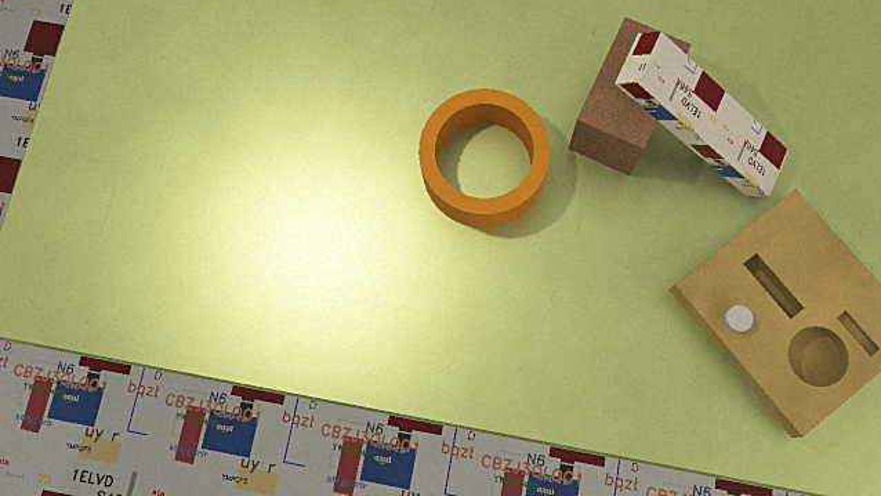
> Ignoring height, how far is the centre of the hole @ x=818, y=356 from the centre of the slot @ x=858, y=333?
approx. 35 mm
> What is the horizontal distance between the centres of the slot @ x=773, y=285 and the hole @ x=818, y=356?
approx. 59 mm
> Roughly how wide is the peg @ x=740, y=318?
approx. 19 mm
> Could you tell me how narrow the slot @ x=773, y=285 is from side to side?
approx. 14 mm
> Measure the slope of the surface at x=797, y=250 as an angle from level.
approx. 0 degrees
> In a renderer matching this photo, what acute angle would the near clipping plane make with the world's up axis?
approx. 78 degrees
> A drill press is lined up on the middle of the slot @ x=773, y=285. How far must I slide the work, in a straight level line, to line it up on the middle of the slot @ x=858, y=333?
approx. 68 mm
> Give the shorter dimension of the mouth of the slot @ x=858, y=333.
approx. 9 mm
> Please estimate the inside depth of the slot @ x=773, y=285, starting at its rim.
approx. 18 mm
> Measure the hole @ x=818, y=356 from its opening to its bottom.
approx. 17 mm
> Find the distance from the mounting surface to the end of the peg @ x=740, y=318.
approx. 8 mm
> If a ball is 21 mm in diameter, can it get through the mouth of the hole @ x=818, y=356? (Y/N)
Y
